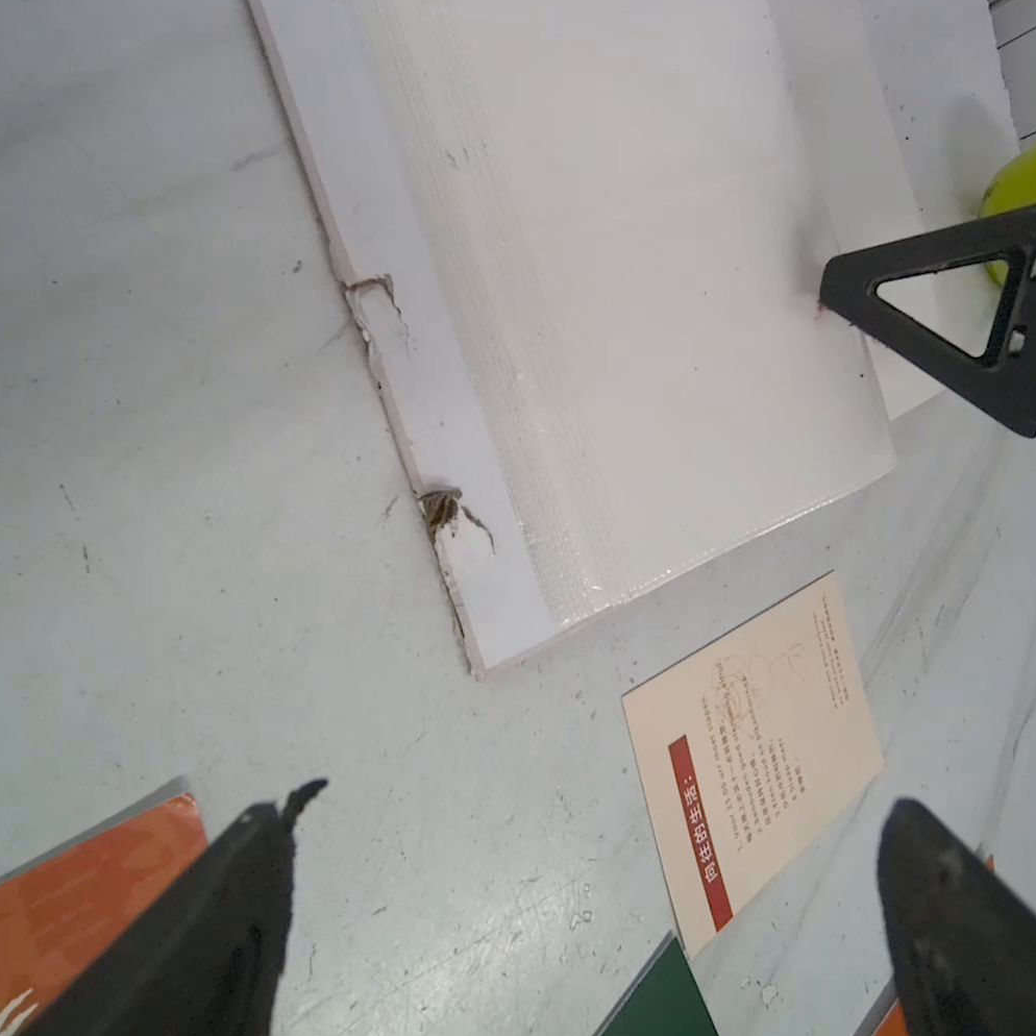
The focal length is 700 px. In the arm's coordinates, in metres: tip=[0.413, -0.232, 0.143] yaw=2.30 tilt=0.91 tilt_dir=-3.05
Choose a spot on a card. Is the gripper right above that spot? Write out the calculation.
Card: pixel (748, 724)
Going straight down, the gripper lands at: (290, 715)
Error right in the image ~ 0.187 m
Error up in the image ~ -0.021 m
Image right, in the arm's axes = (cos(yaw), sin(yaw)) = (cos(2.30), sin(2.30)) = (-0.666, 0.746)
Image up, in the arm's axes = (-sin(yaw), cos(yaw)) = (-0.746, -0.666)
Move = error right * image right + error up * image up = 0.187 * (-0.666, 0.746) + (-0.021) * (-0.746, -0.666) = (-0.109, 0.153) m
New position = tip + move = (0.413, -0.232) + (-0.109, 0.153) = (0.304, -0.079) m
Distance to move = sqrt((-0.109)**2 + 0.153**2) = 0.188 m
Lined up (within 0.02 m)? 0.188 >= 0.02, so no
